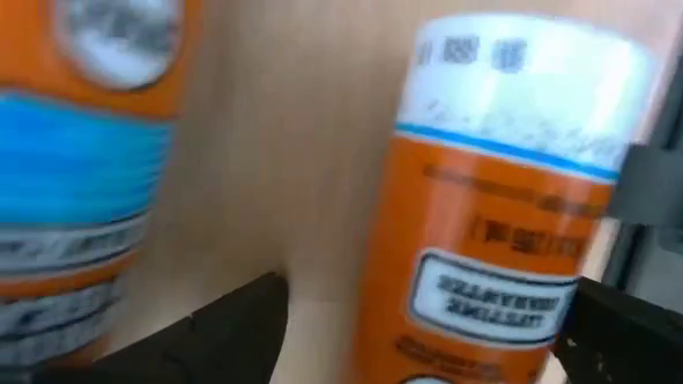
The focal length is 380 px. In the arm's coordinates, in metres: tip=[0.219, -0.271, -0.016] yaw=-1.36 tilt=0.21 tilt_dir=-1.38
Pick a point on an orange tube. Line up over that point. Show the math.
Orange tube: at (485, 266)
Going straight down, the gripper lands at: (407, 277)
Offset right in the picture ≈ 0.003 m
Offset up in the picture ≈ 0.023 m
Picture right, in the arm's axes = (cos(yaw), sin(yaw)) = (cos(-1.36), sin(-1.36)) = (0.209, -0.978)
Picture up, in the arm's axes = (-sin(yaw), cos(yaw)) = (0.978, 0.209)
Move = offset right × picture right + offset up × picture up = 0.003 × (0.209, -0.978) + 0.023 × (0.978, 0.209) = (0.023, 0.002) m
Target = tip + move = (0.219, -0.271) + (0.023, 0.002) = (0.242, -0.269) m
Length of the move = √(0.023² + 0.002²) = 0.023 m
Lined up before the move (within 0.02 m)? 0.023 ≥ 0.02, so no
